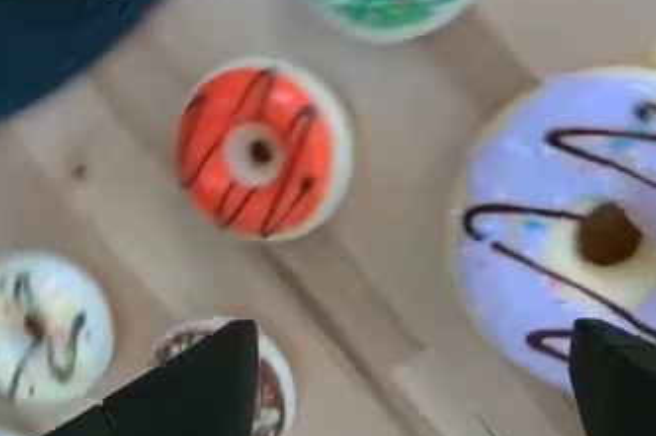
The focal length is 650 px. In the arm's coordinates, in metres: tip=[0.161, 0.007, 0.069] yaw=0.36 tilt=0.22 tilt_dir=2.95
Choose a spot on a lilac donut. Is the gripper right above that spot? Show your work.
Lilac donut: pixel (619, 221)
Where the gripper would land: (453, 272)
Offset right in the picture ~ 0.042 m
Offset up in the picture ~ 0.011 m
Picture right, in the arm's axes = (cos(yaw), sin(yaw)) = (cos(0.36), sin(0.36)) = (0.936, 0.352)
Picture up, in the arm's axes = (-sin(yaw), cos(yaw)) = (-0.352, 0.936)
Move = offset right * picture right + offset up * picture up = 0.042 * (0.936, 0.352) + 0.011 * (-0.352, 0.936) = (0.035, 0.025) m
Target = tip + move = (0.161, 0.007) + (0.035, 0.025) = (0.196, 0.032) m
Length of the move = sqrt(0.035**2 + 0.025**2) = 0.043 m
Lined up (within 0.02 m)? 0.043 >= 0.02, so no
